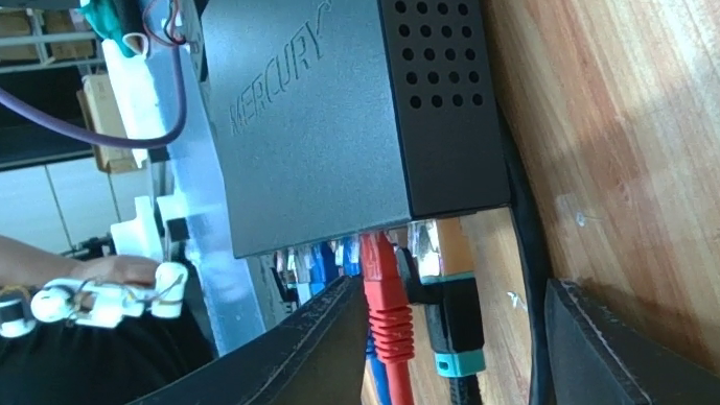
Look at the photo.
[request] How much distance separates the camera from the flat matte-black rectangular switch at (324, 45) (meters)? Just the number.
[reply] 0.167
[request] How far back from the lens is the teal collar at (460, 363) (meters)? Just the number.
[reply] 0.146
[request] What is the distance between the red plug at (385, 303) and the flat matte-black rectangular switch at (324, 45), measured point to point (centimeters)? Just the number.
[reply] 6.5
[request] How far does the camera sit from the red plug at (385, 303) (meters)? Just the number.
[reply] 0.168
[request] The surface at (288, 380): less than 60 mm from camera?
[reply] no
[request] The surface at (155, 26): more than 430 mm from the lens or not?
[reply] yes
